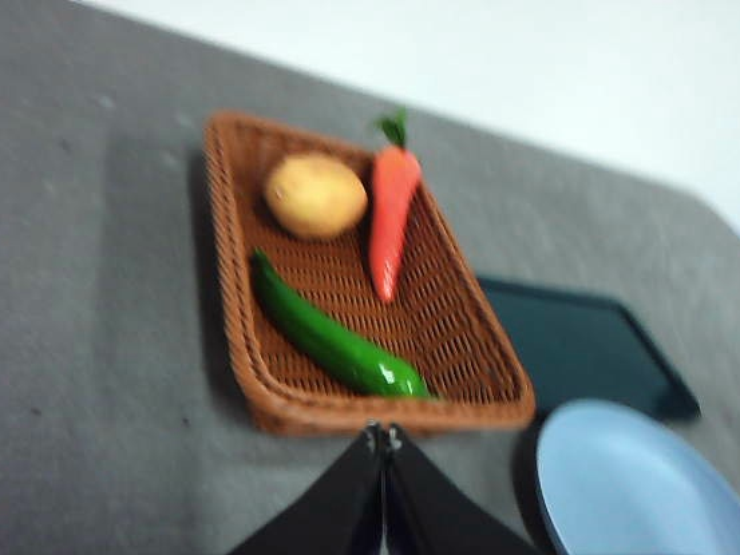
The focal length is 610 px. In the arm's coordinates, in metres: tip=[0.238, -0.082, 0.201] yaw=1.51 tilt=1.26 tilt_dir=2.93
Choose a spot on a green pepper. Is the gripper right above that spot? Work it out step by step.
Green pepper: at (335, 343)
Spot straight below the gripper: below the image
Gap right in the image ≈ 0.034 m
Gap up in the image ≈ 0.195 m
Image right, in the arm's axes = (cos(yaw), sin(yaw)) = (cos(1.51), sin(1.51)) = (0.061, 0.998)
Image up, in the arm's axes = (-sin(yaw), cos(yaw)) = (-0.998, 0.061)
Move = gap right · image right + gap up · image up = 0.034 · (0.061, 0.998) + 0.195 · (-0.998, 0.061) = (-0.193, 0.046) m
Goal = tip + move = (0.238, -0.082) + (-0.193, 0.046) = (0.045, -0.036) m
Length of the move = √((-0.193)² + 0.046²) = 0.198 m
Lined up (within 0.02 m)? 0.198 ≥ 0.02, so no
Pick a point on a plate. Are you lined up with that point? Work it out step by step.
Plate: at (641, 496)
Spot straight below the gripper: below the image
Gap right in the image ≈ 0.300 m
Gap up in the image ≈ 0.182 m
Image right, in the arm's axes = (cos(yaw), sin(yaw)) = (cos(1.51), sin(1.51)) = (0.061, 0.998)
Image up, in the arm's axes = (-sin(yaw), cos(yaw)) = (-0.998, 0.061)
Move = gap right · image right + gap up · image up = 0.300 · (0.061, 0.998) + 0.182 · (-0.998, 0.061) = (-0.163, 0.311) m
Goal = tip + move = (0.238, -0.082) + (-0.163, 0.311) = (0.075, 0.229) m
Length of the move = √((-0.163)² + 0.311²) = 0.351 m
Lined up (within 0.02 m)? 0.351 ≥ 0.02, so no
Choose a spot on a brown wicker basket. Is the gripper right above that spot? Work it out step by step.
Brown wicker basket: at (233, 336)
Spot straight below the gripper: below the image
Gap right in the image ≈ -0.028 m
Gap up in the image ≈ 0.152 m
Image right, in the arm's axes = (cos(yaw), sin(yaw)) = (cos(1.51), sin(1.51)) = (0.061, 0.998)
Image up, in the arm's axes = (-sin(yaw), cos(yaw)) = (-0.998, 0.061)
Move = gap right · image right + gap up · image up = -0.028 · (0.061, 0.998) + 0.152 · (-0.998, 0.061) = (-0.153, -0.019) m
Goal = tip + move = (0.238, -0.082) + (-0.153, -0.019) = (0.085, -0.101) m
Length of the move = √((-0.153)² + (-0.019)²) = 0.154 m
Lined up (within 0.02 m)? 0.154 ≥ 0.02, so no
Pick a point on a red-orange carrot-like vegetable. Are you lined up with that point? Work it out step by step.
Red-orange carrot-like vegetable: at (390, 215)
Spot straight below the gripper: below the image
Gap right in the image ≈ 0.066 m
Gap up in the image ≈ 0.345 m
Image right, in the arm's axes = (cos(yaw), sin(yaw)) = (cos(1.51), sin(1.51)) = (0.061, 0.998)
Image up, in the arm's axes = (-sin(yaw), cos(yaw)) = (-0.998, 0.061)
Move = gap right · image right + gap up · image up = 0.066 · (0.061, 0.998) + 0.345 · (-0.998, 0.061) = (-0.340, 0.087) m
Goal = tip + move = (0.238, -0.082) + (-0.340, 0.087) = (-0.102, 0.005) m
Length of the move = √((-0.340)² + 0.087²) = 0.351 m
Lined up (within 0.02 m)? 0.351 ≥ 0.02, so no
